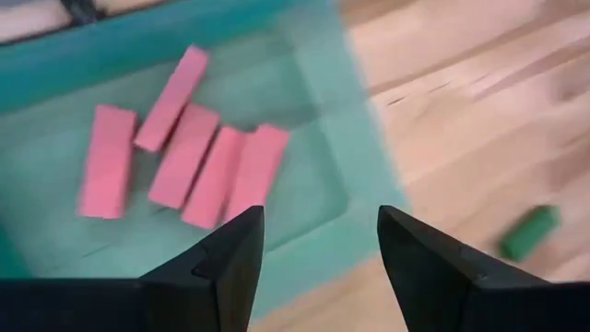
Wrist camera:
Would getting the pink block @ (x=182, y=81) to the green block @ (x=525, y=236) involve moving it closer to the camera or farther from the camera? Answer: Farther
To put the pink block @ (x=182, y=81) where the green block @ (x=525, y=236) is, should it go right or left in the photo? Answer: Right
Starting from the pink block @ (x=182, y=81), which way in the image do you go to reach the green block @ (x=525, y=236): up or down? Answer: Down
